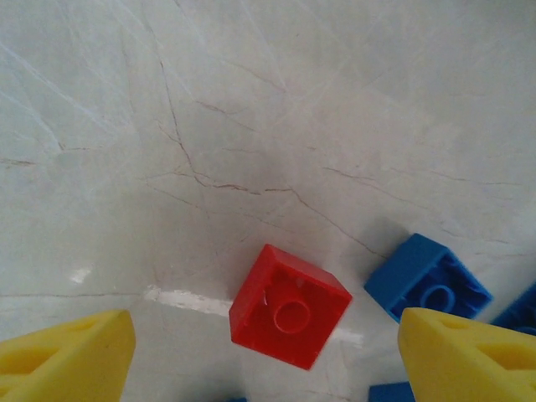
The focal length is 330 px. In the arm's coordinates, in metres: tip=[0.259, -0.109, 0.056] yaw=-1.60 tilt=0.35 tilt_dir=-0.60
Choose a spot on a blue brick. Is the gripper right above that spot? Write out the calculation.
Blue brick: at (517, 317)
Going straight down, the gripper lands at: (253, 295)
Gap right in the picture: about 0.124 m
Gap up in the picture: about -0.026 m
Picture right, in the arm's axes = (cos(yaw), sin(yaw)) = (cos(-1.60), sin(-1.60)) = (-0.029, -1.000)
Picture up, in the arm's axes = (-sin(yaw), cos(yaw)) = (1.000, -0.029)
Move = gap right * picture right + gap up * picture up = 0.124 * (-0.029, -1.000) + (-0.026) * (1.000, -0.029) = (-0.030, -0.123) m
Goal = tip + move = (0.259, -0.109) + (-0.030, -0.123) = (0.229, -0.232) m
Distance to move = sqrt((-0.030)^2 + (-0.123)^2) = 0.127 m
Lined up (within 0.02 m)? 0.127 >= 0.02, so no
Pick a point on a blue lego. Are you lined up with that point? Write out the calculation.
Blue lego: at (423, 275)
Going straight down, the gripper lands at: (253, 295)
Gap right in the picture: about 0.060 m
Gap up in the picture: about 0.005 m
Picture right, in the arm's axes = (cos(yaw), sin(yaw)) = (cos(-1.60), sin(-1.60)) = (-0.029, -1.000)
Picture up, in the arm's axes = (-sin(yaw), cos(yaw)) = (1.000, -0.029)
Move = gap right * picture right + gap up * picture up = 0.060 * (-0.029, -1.000) + 0.005 * (1.000, -0.029) = (0.003, -0.060) m
Goal = tip + move = (0.259, -0.109) + (0.003, -0.060) = (0.262, -0.169) m
Distance to move = sqrt(0.003^2 + (-0.060)^2) = 0.060 m
Lined up (within 0.02 m)? 0.060 >= 0.02, so no
